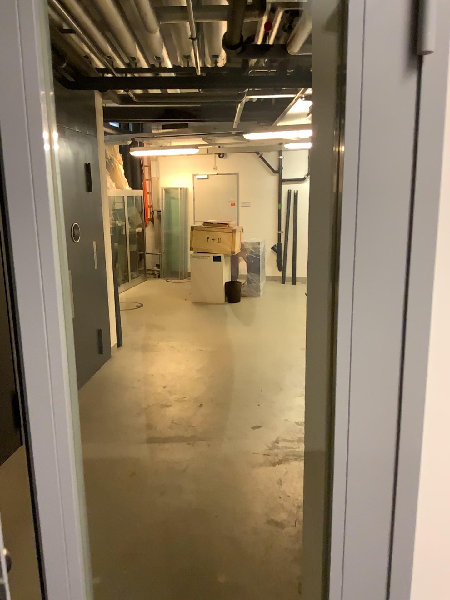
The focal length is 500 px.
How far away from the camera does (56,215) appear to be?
2.28 feet

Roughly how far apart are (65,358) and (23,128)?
0.32 metres

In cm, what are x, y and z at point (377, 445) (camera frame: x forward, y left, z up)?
(75, -23, -23)

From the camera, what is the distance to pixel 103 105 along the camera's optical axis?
8.87 feet

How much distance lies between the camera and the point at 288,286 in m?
3.01

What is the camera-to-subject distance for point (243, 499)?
122 inches

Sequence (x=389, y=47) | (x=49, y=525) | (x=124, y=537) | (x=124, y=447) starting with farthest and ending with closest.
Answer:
(x=124, y=447)
(x=124, y=537)
(x=49, y=525)
(x=389, y=47)

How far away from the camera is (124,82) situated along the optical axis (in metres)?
2.70

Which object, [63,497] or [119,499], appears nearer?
[63,497]

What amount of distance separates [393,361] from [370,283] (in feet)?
0.40

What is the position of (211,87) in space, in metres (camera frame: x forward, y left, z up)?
(2.68, 0.07, 1.11)

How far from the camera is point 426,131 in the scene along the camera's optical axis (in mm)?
649

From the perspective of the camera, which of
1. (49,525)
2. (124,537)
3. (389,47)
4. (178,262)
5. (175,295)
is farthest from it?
(124,537)

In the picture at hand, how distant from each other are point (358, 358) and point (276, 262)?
228cm

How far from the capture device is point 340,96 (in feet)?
2.15

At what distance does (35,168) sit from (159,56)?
7.64 ft

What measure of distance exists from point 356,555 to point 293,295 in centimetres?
225

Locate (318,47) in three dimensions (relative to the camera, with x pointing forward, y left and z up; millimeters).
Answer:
(1398, -266, 691)

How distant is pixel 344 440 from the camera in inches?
29.4

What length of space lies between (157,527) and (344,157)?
2.75 meters

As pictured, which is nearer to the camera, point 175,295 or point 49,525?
point 49,525

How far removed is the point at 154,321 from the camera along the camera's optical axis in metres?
1.77

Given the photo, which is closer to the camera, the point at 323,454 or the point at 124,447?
the point at 323,454
